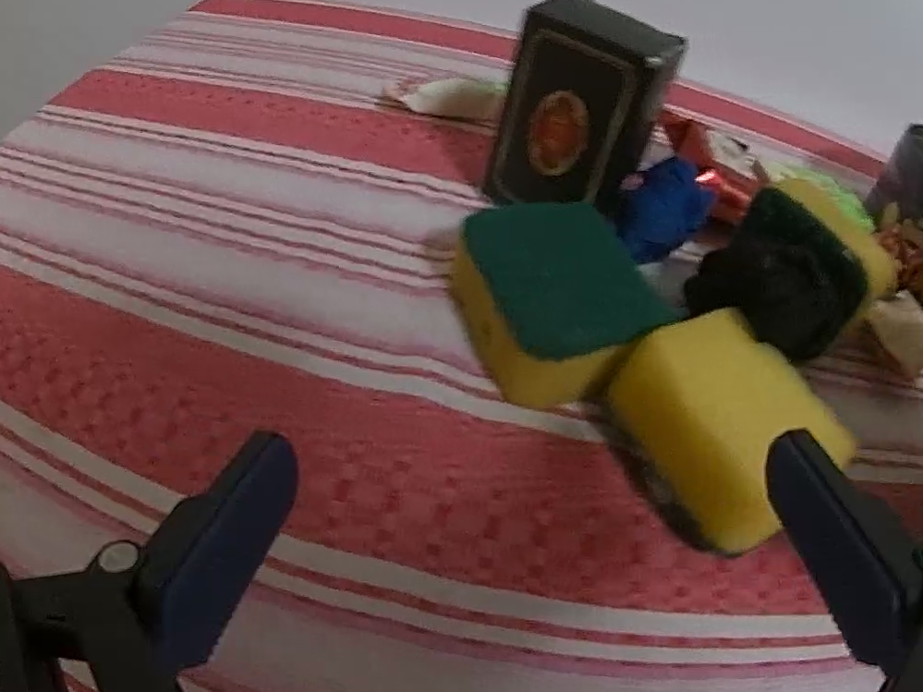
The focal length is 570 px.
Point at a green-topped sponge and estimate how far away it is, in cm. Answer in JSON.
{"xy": [553, 297], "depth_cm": 17.3}
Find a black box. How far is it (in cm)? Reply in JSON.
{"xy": [594, 73], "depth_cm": 19.5}
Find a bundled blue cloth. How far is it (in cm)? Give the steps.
Pixel: (666, 206)
Endpoints: (640, 182), (685, 240)
Size in pixels = sqrt((685 - 640)^2 + (240 - 182)^2) = 73 px
True size ≈ 3.1 cm
Distance from the camera = focal length * true size / size in pixels = 570 * 3.1 / 73 = 24.2 cm
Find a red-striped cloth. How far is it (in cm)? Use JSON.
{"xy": [210, 248], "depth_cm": 19.2}
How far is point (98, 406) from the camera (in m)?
0.13
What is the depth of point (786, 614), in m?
0.13
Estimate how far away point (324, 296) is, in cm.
18.9
